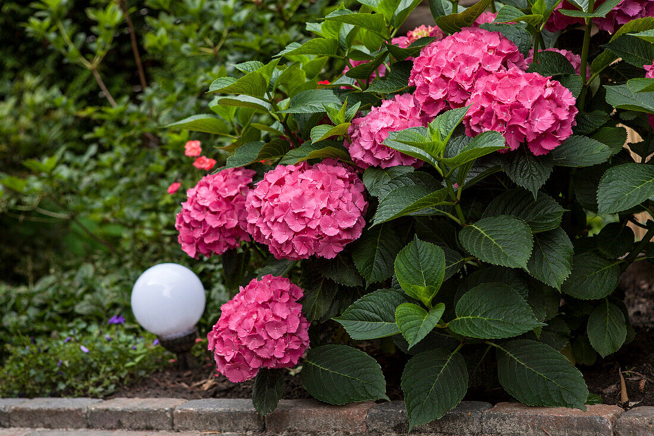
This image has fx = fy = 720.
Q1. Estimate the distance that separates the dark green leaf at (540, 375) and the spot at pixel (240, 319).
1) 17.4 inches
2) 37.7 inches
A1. 1)

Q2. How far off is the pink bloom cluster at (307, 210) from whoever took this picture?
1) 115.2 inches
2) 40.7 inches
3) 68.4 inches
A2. 2)

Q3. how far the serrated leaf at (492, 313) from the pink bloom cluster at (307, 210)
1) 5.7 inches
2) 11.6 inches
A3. 2)

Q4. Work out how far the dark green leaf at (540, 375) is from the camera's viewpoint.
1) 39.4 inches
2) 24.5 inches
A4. 1)

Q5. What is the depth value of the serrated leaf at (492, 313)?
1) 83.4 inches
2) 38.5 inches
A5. 2)

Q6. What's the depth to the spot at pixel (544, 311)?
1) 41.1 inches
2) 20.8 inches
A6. 1)

